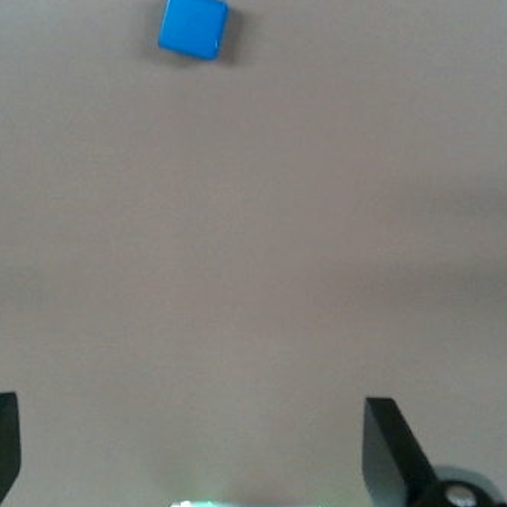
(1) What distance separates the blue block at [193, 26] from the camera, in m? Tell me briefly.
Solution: Depth: 0.476 m.
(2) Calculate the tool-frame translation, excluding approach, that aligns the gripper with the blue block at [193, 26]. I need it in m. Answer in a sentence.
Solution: Go 0.021 m left and 0.161 m up.
